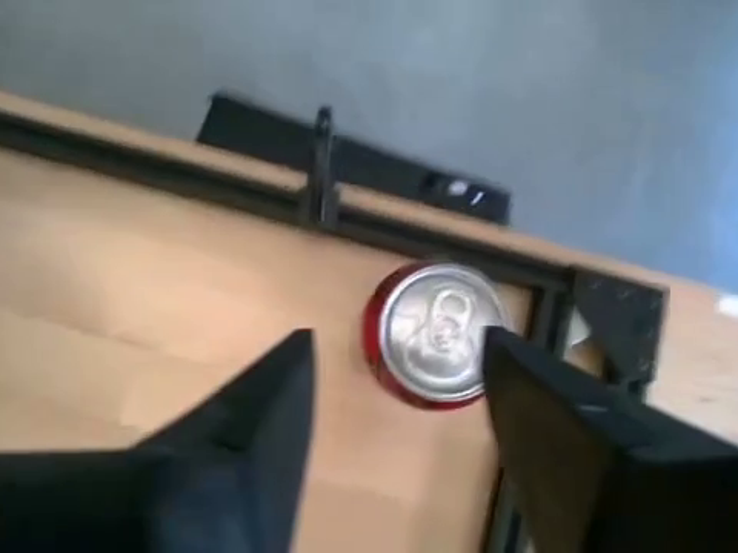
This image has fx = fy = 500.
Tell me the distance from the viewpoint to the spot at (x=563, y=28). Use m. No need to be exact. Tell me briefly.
1.3 meters, roughly.
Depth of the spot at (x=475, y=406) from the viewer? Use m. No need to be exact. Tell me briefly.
Estimated at 0.3 meters.
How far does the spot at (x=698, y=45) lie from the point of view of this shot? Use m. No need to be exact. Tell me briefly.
Its depth is about 1.3 meters.
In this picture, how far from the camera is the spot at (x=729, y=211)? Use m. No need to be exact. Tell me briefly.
The depth is 1.3 meters.
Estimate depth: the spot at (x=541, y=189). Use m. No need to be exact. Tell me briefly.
It's roughly 1.2 meters from the lens.
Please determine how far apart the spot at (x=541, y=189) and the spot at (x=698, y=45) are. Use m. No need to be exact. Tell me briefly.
The distance is about 0.6 meters.
